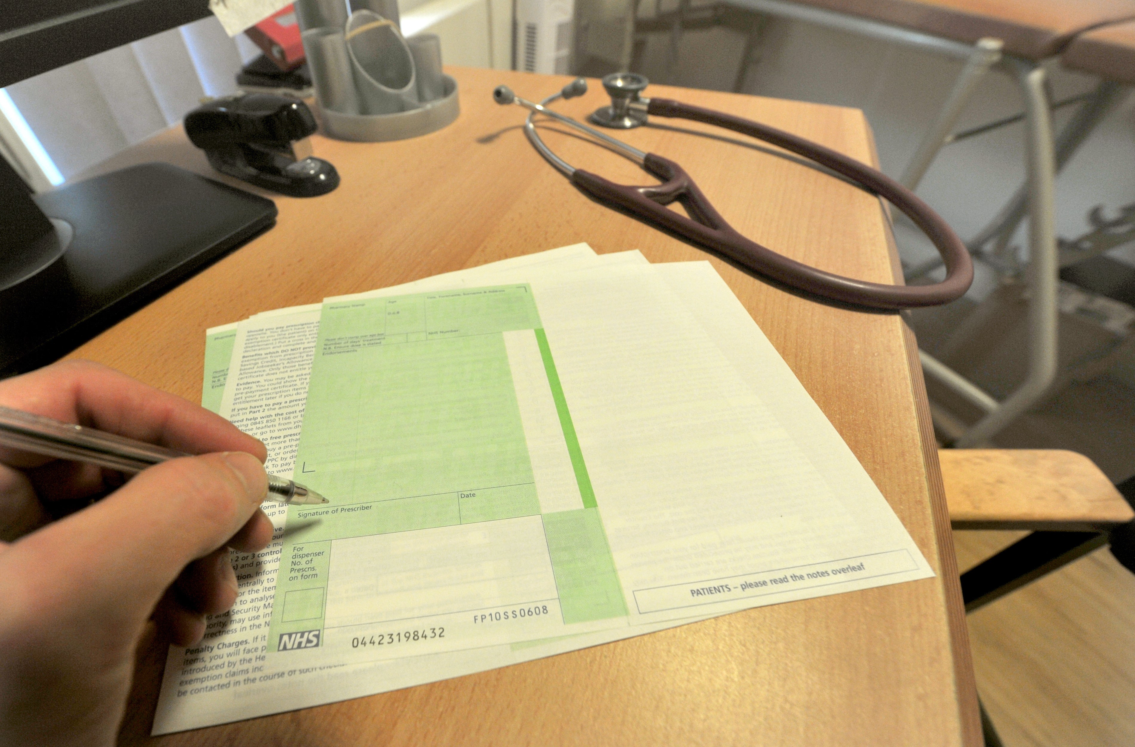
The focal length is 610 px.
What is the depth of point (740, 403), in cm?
29.3
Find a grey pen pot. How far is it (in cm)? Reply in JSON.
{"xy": [397, 120], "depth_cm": 47.6}
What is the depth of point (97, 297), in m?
0.322
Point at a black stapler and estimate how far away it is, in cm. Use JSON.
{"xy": [262, 143], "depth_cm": 40.5}
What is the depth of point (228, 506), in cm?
20.8
